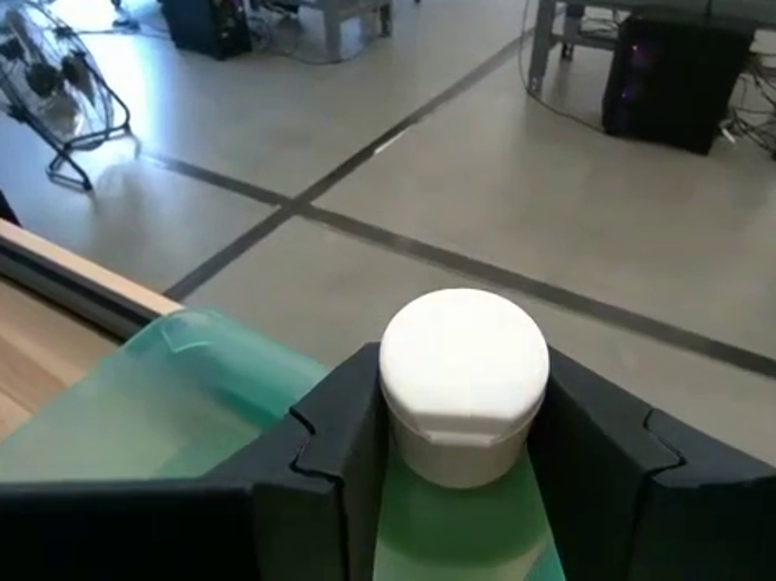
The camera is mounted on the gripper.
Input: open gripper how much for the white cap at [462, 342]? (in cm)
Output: 2.5 centimetres.
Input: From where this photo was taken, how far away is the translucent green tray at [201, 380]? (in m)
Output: 0.252 metres.
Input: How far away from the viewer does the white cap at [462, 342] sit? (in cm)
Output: 8.9 centimetres.
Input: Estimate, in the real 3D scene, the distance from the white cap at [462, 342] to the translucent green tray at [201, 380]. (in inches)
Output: 7.8 inches.
